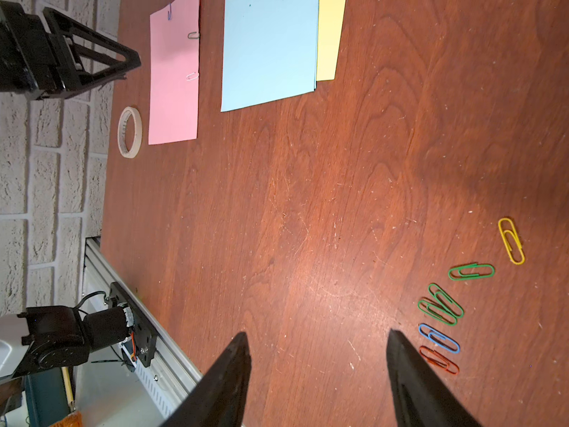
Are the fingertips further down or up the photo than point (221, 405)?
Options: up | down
up

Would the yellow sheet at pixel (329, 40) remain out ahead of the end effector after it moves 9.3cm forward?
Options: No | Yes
Yes

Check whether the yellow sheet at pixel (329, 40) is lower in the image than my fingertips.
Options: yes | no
no

